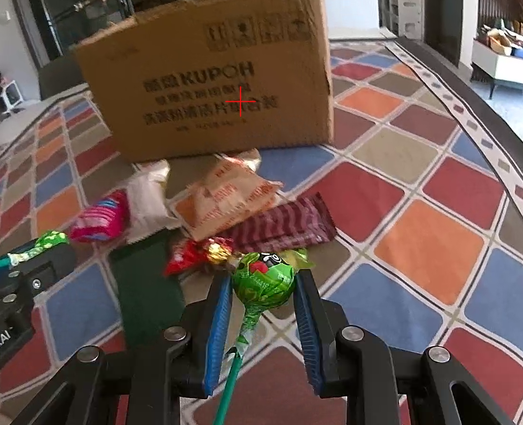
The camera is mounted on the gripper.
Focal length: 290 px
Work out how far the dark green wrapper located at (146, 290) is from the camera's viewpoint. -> 7.2 in
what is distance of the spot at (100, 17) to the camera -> 50.8 in
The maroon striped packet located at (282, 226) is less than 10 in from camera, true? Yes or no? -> Yes
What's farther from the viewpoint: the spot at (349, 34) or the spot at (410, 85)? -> The spot at (349, 34)
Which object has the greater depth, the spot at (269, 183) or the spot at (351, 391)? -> The spot at (269, 183)
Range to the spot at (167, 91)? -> 9.4 in
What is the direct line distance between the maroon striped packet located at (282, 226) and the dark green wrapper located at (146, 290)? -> 4.1 in
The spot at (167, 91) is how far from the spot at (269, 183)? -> 5.2 in
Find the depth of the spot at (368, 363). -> 2.5 in
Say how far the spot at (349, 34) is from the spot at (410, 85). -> 13.0 in
